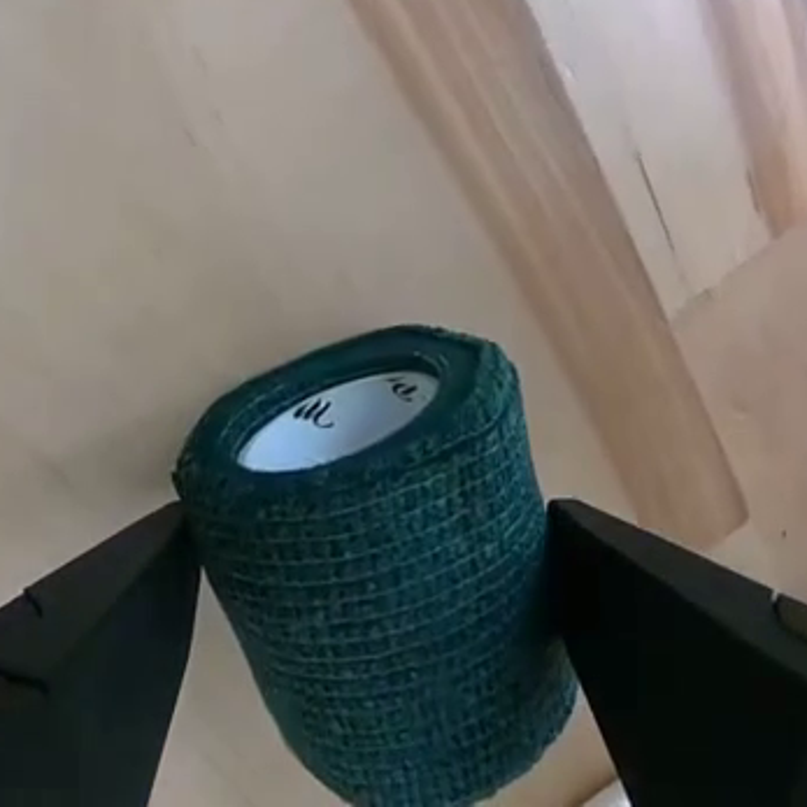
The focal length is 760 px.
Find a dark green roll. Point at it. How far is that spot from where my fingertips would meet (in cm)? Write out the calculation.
Where the fingertips would meet: at (378, 527), depth ≈ 11.0 cm
Dark green roll: at (356, 484), depth ≈ 8.3 cm
Forward = object depth - fingertip depth = 8.3 - 11.0 = -2.7 cm
Right of the fingertips ≈ -0.5 cm
Down from the fingertips ≈ -0.9 cm
Total distance = √(forward² + right² + down²) = √((-2.7)² + (-0.5)² + (-0.9)²) = 2.9 cm
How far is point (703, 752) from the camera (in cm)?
7.0
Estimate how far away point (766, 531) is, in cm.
15.6
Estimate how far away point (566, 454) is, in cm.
13.8
